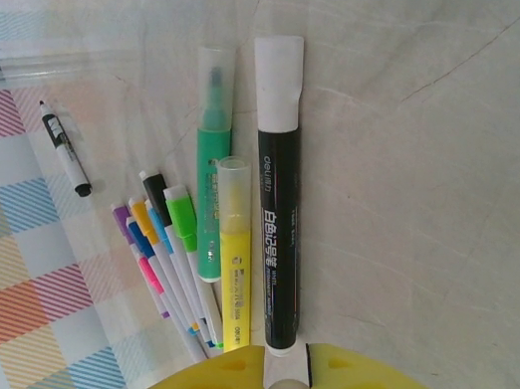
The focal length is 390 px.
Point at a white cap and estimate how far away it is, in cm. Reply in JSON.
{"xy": [281, 77], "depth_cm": 13.6}
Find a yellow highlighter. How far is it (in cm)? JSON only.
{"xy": [236, 266], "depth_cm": 20.0}
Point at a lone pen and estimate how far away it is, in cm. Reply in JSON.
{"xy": [66, 149], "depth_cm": 43.3}
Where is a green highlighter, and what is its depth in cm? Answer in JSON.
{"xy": [211, 167], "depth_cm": 18.5}
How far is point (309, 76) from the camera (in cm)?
13.6
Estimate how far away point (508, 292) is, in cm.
10.5
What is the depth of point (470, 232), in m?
0.108
